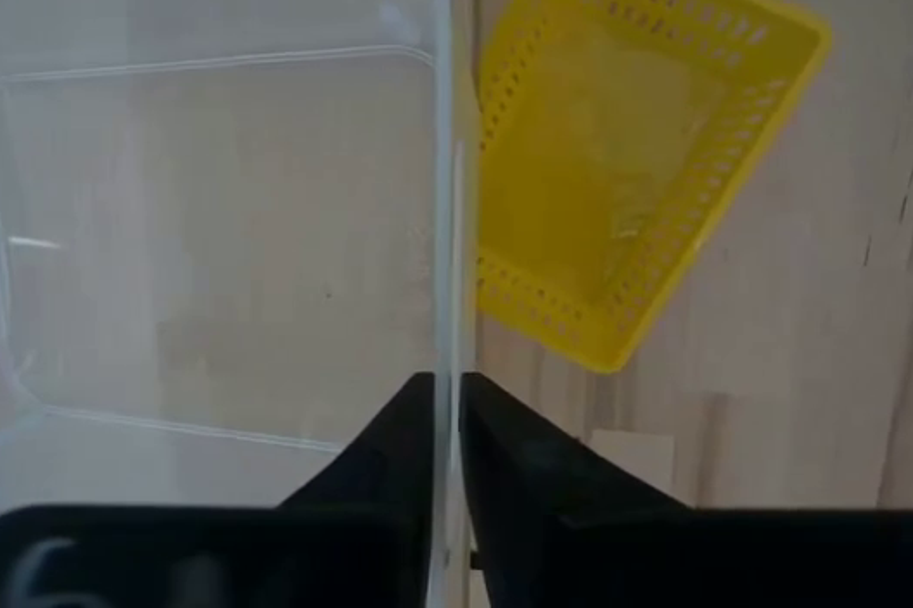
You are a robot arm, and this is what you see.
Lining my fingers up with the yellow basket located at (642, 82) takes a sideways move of 0.100 m to the right.
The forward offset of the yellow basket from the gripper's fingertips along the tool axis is 0.186 m.
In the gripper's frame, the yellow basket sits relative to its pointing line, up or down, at 0.065 m up.
